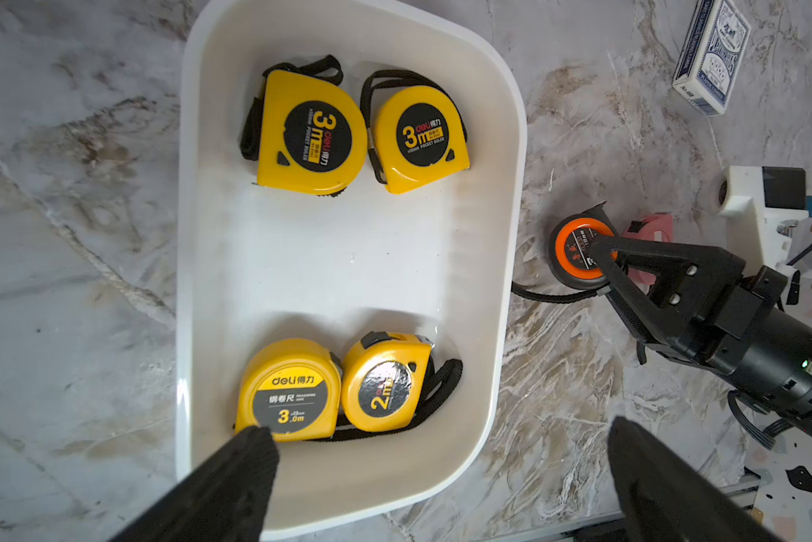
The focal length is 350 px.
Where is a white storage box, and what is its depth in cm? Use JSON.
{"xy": [325, 270], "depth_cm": 22.3}
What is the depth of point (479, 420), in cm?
22.0
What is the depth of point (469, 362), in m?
0.237
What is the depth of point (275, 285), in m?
0.211
